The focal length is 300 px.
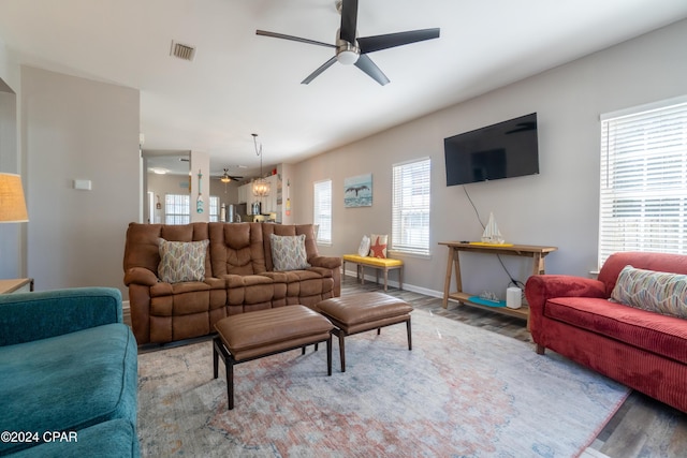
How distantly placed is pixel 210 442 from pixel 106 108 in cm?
384

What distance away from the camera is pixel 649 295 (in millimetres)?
2025

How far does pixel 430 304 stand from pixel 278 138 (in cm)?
405

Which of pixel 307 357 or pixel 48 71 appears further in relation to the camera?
pixel 48 71

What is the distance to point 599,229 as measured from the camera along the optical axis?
279cm

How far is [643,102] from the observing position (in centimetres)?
254

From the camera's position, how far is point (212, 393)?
6.10 feet

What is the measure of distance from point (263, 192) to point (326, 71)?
3756 millimetres

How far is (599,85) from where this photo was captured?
278 centimetres

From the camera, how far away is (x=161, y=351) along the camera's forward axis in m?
2.48

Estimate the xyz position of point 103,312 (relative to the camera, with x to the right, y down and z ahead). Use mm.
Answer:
(-1301, 454, 1603)

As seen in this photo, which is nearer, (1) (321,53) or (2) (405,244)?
(1) (321,53)

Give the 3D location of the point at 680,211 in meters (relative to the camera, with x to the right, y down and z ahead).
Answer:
(2.73, -0.14, 2.40)

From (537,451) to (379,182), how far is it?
433 cm

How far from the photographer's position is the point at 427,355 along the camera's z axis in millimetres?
2414

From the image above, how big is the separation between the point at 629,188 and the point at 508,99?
1554 mm

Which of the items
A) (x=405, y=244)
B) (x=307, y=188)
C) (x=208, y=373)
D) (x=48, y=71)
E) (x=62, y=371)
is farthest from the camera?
(x=307, y=188)

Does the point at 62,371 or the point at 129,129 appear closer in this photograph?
the point at 62,371

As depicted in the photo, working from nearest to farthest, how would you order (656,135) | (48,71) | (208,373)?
(208,373)
(656,135)
(48,71)

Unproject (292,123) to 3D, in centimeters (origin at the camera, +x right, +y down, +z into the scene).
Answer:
(-83, -172, 483)

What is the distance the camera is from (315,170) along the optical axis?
7.16 metres

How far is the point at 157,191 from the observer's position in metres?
9.75

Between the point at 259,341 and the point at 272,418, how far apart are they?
0.41 m
